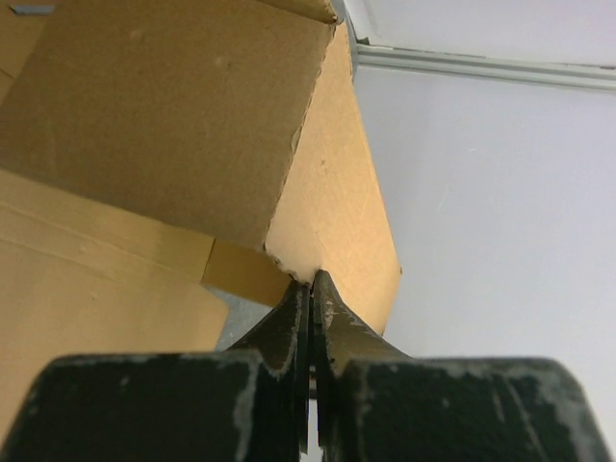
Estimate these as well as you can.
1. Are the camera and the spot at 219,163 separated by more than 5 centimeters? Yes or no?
Yes
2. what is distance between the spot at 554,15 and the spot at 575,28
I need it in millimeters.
Roughly 45 millimeters
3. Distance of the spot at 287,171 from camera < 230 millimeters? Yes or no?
Yes
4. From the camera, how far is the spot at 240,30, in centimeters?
Roughly 10.5 centimeters
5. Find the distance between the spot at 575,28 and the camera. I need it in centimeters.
Roughly 57.1 centimeters
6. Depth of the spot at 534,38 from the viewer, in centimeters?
Roughly 62.0 centimeters
